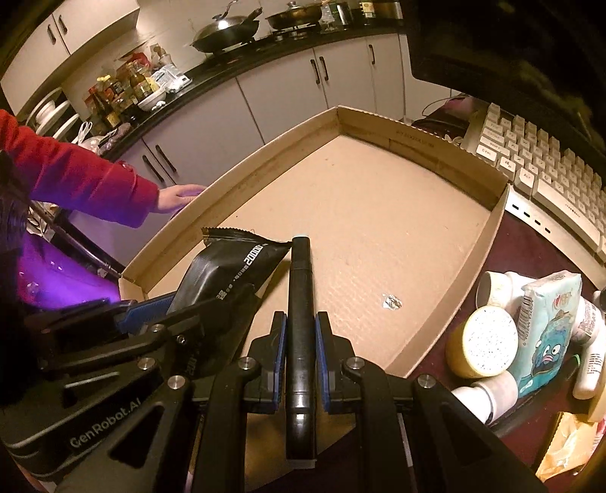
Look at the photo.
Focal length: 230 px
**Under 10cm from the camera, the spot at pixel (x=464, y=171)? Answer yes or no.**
no

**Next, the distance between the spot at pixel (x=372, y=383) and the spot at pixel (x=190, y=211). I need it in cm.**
It's about 19.6cm.

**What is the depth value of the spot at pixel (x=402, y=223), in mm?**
The camera is 171mm from the spot at pixel (x=402, y=223).

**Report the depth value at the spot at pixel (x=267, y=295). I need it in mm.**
163mm or so.

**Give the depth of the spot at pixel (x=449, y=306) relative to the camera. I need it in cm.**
I'd say 10.9cm.

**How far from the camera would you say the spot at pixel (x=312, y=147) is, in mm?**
The depth is 240mm.

